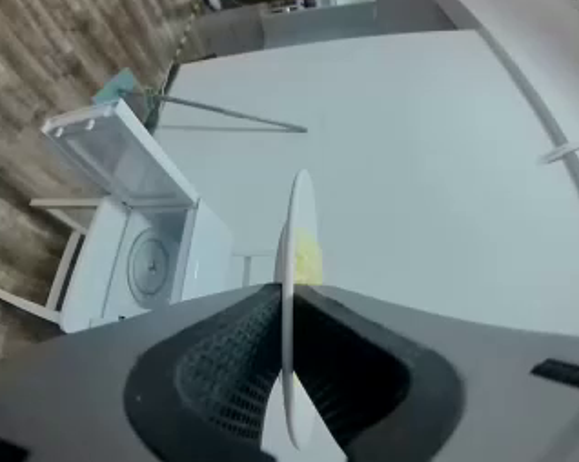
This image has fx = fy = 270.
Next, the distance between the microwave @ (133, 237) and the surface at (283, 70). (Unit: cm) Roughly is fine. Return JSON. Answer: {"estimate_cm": 114}
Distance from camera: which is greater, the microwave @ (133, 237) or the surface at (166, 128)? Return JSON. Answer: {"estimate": "surface at (166, 128)"}
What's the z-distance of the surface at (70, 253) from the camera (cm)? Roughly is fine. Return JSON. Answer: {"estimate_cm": 90}
